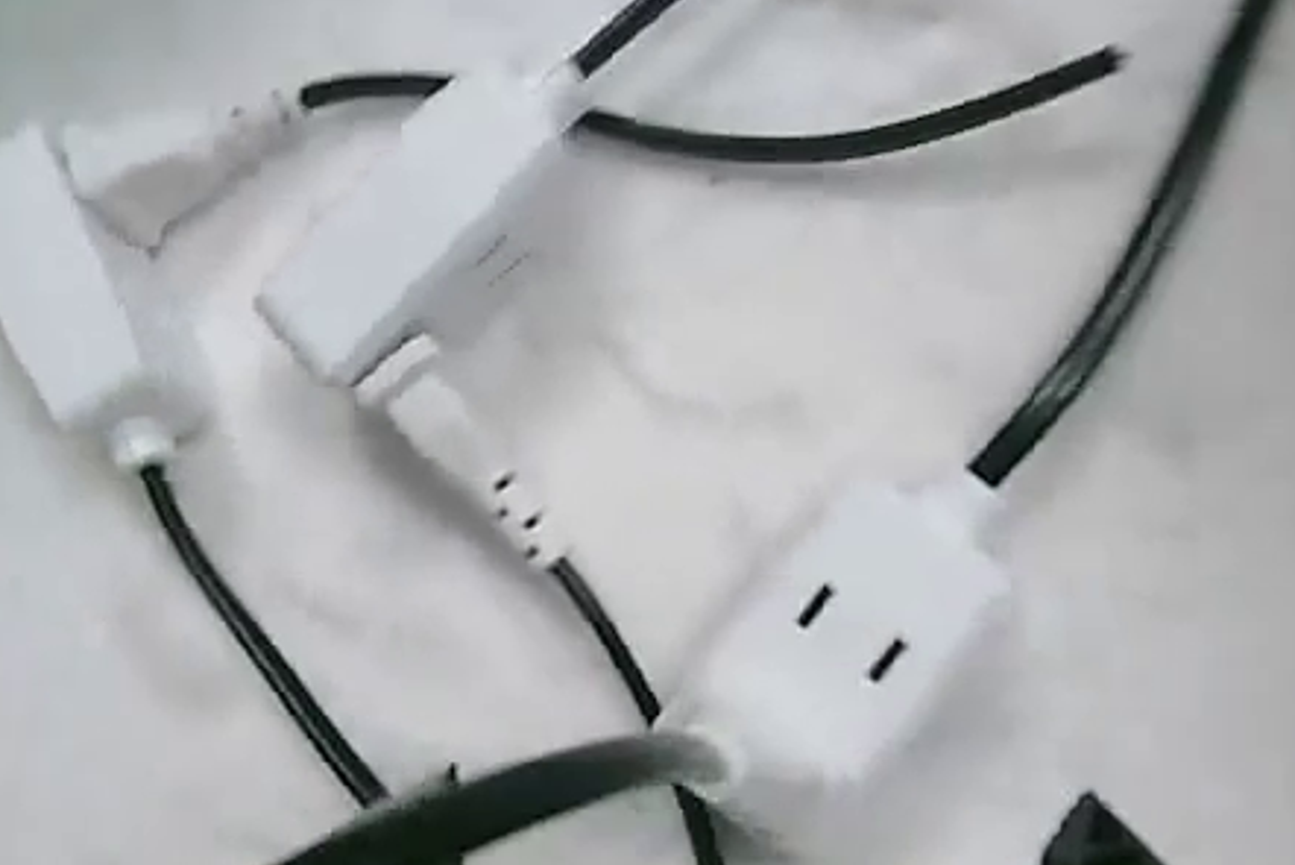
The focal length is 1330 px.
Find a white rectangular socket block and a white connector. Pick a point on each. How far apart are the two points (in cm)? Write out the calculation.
White rectangular socket block: at (429, 230), depth: about 18.4 cm
White connector: at (845, 640), depth: about 17.8 cm
Gap in the image plane: about 8.0 cm
Depth gap = 18.4 - 17.8 = 0.6 cm
Total distance = sqrt(gap in the image plane^2 + depth gap^2) = sqrt(8.0^2 + 0.6^2) = 8.0 cm
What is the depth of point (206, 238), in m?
0.21
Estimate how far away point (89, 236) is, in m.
0.20
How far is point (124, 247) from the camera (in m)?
0.21
